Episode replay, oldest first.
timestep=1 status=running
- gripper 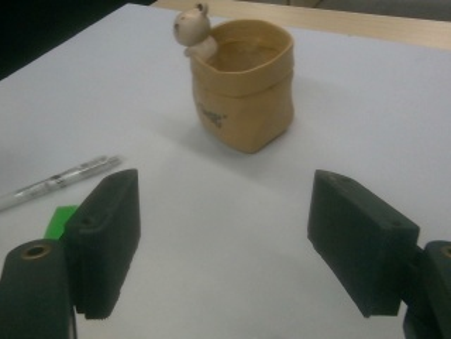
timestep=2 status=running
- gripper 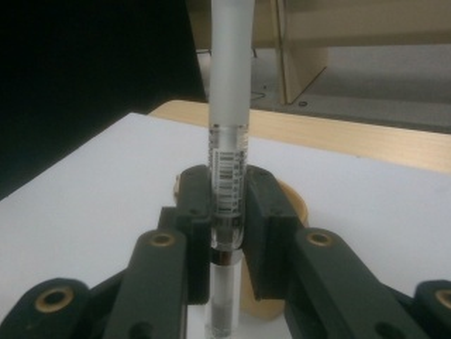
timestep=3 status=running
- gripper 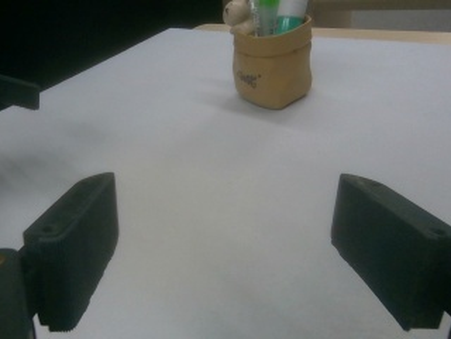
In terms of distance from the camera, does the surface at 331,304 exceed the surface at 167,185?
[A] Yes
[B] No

B

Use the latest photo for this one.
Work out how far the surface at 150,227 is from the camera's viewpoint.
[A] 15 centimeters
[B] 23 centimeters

B

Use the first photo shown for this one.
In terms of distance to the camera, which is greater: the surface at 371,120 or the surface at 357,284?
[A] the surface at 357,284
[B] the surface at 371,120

B

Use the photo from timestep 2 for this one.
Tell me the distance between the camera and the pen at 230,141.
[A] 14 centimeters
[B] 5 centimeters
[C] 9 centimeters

C

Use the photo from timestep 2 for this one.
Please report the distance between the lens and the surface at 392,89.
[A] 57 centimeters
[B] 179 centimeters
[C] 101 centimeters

B

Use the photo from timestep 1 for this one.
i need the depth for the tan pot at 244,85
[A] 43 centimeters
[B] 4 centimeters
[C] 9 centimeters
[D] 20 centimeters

D

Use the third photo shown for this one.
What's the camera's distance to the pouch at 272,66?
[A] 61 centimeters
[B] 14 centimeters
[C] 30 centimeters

C

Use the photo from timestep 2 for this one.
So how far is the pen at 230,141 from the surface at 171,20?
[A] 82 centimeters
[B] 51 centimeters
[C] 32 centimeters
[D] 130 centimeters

D

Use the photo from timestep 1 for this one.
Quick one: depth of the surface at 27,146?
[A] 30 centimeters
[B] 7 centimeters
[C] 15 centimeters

A

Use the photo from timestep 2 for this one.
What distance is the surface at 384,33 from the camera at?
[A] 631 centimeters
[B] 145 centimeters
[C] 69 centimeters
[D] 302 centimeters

B

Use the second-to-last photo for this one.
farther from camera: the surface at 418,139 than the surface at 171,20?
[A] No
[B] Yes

A

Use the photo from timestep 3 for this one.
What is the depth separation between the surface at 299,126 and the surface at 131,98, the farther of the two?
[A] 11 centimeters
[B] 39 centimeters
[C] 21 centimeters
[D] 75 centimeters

A

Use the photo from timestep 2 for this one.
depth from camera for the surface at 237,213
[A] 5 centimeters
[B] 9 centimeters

B

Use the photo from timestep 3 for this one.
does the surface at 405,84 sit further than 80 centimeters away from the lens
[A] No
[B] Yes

A

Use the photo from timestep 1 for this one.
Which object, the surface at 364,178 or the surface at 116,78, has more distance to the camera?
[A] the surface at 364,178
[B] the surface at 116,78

B

